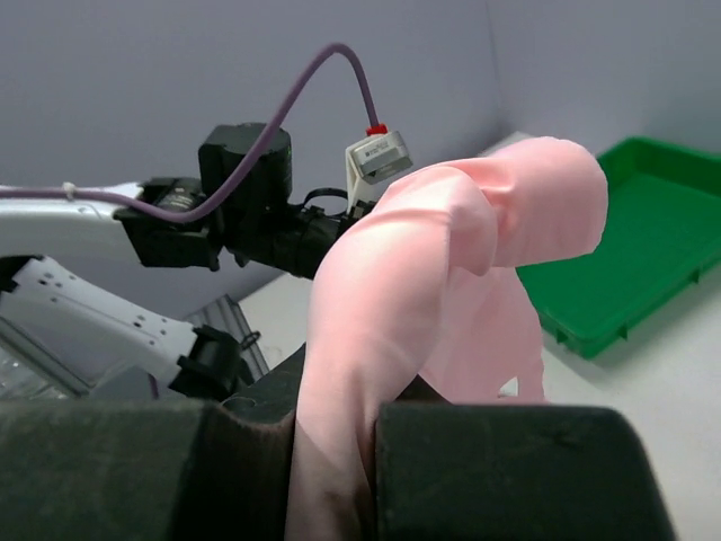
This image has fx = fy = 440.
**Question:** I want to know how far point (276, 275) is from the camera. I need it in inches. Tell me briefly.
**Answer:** Relative to the camera, point (276, 275) sits at a depth of 35.1 in.

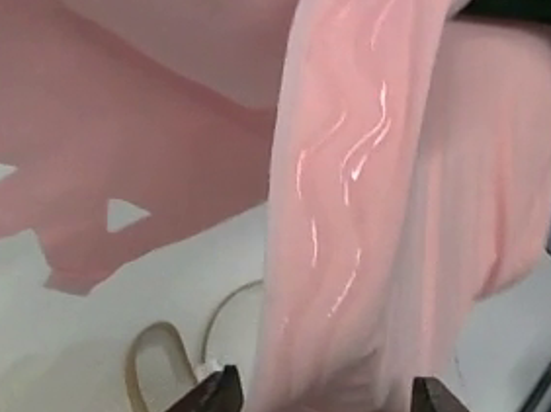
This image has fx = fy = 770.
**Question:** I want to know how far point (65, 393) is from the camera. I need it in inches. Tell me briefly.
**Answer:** Relative to the camera, point (65, 393) sits at a depth of 17.9 in.

